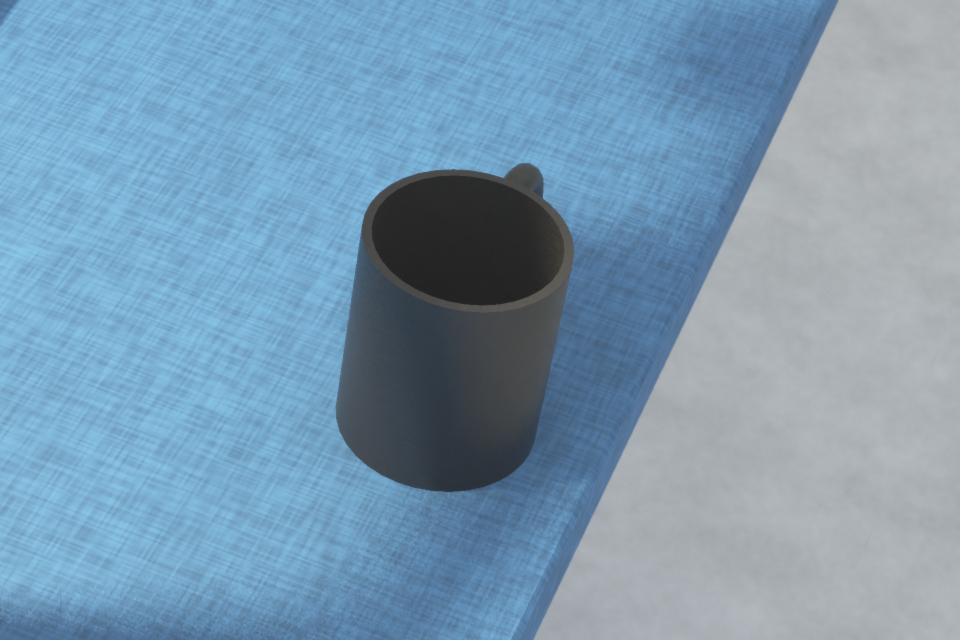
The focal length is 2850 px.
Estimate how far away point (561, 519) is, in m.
0.891
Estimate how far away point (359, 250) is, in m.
0.864
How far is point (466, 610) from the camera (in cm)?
85.8
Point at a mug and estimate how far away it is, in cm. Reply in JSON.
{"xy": [446, 359], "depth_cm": 85.4}
